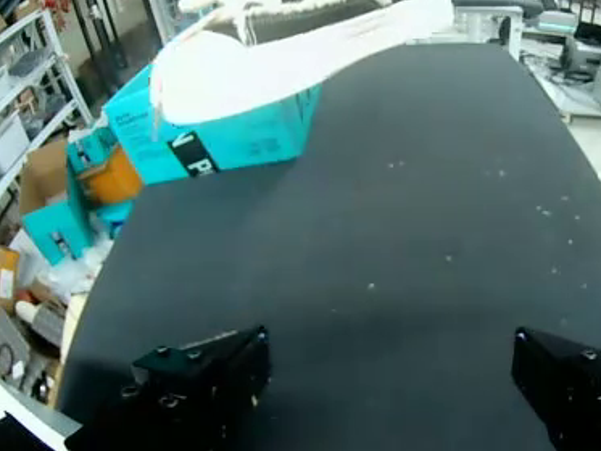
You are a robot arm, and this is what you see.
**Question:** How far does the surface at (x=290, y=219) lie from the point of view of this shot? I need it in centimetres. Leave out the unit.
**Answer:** 39.1

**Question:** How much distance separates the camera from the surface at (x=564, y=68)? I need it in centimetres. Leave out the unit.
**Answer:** 159.8

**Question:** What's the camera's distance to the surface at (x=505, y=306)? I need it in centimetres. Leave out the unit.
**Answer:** 24.6

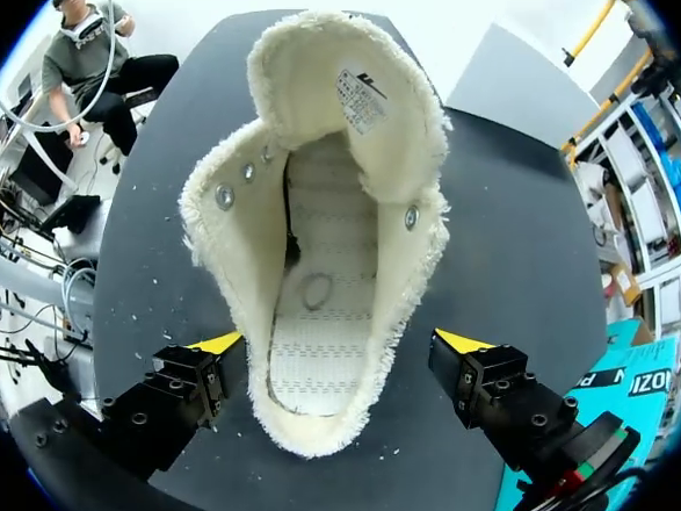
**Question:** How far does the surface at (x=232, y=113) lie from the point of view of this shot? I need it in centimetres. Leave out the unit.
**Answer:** 20.7

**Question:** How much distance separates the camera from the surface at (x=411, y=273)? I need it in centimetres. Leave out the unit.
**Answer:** 8.9

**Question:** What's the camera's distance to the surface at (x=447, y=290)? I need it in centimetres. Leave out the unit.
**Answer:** 18.3

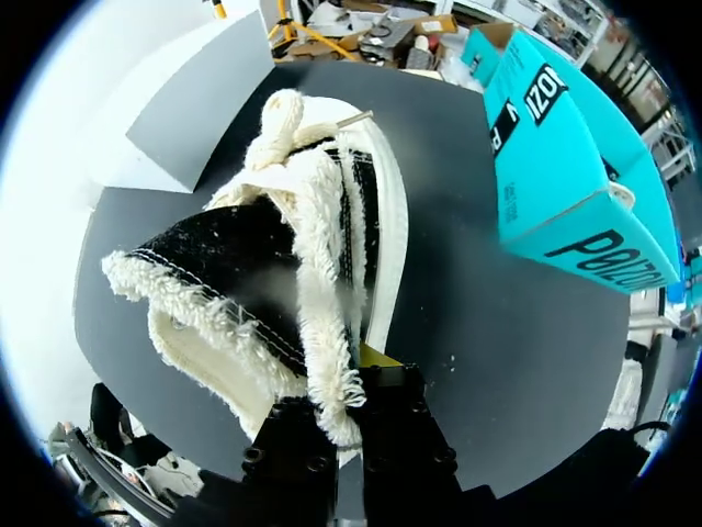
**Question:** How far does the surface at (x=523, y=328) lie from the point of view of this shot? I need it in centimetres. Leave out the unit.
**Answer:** 20.2

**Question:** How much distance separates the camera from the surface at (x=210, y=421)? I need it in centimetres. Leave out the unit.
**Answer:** 18.9

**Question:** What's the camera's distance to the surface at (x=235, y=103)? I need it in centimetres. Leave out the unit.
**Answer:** 26.3

